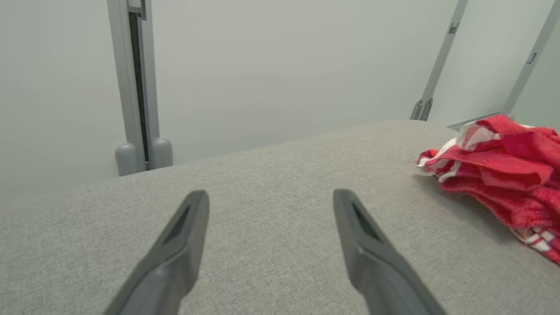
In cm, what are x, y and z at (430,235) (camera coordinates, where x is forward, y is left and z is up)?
(29.0, -14.2, -7.3)

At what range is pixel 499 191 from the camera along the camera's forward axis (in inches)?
12.14

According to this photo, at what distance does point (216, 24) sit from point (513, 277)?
23.92 inches

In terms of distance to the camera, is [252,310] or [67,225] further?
[67,225]

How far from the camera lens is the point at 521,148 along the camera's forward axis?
0.984 ft

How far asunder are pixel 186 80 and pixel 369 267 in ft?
2.06

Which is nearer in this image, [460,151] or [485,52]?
[460,151]

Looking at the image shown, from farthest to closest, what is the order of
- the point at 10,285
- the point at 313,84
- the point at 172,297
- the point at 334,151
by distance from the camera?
the point at 313,84
the point at 334,151
the point at 10,285
the point at 172,297

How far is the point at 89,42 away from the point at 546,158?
0.64m

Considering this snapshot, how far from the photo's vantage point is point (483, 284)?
24.6 cm

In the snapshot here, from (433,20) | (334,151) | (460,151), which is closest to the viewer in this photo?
(460,151)

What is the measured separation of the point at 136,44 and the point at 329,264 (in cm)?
52.7

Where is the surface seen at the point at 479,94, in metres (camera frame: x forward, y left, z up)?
(1.339, -0.849, 0.269)

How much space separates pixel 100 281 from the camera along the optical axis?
20.3 cm

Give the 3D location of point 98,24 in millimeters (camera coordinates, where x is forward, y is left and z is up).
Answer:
(510, 294, 215)

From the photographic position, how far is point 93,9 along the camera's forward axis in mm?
497

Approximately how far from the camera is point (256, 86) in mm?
741

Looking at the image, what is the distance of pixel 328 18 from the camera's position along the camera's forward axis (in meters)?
0.77

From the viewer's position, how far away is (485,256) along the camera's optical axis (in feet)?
0.90

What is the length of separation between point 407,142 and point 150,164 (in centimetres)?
51.2

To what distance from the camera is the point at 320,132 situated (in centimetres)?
93.8

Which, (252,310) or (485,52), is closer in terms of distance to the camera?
(252,310)

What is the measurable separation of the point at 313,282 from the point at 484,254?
0.568ft
